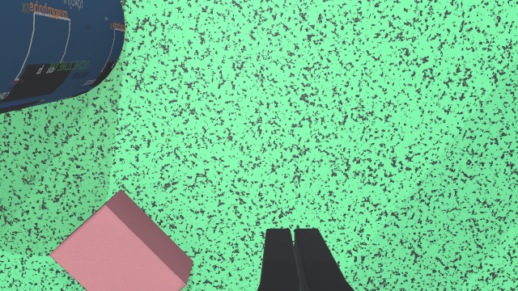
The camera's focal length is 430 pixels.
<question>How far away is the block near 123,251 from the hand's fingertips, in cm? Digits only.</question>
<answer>9.6</answer>
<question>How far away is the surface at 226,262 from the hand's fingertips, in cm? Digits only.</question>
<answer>10.1</answer>
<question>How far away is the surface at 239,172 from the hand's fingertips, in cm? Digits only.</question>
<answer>8.8</answer>
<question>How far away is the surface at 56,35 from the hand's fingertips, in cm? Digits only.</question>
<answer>9.1</answer>
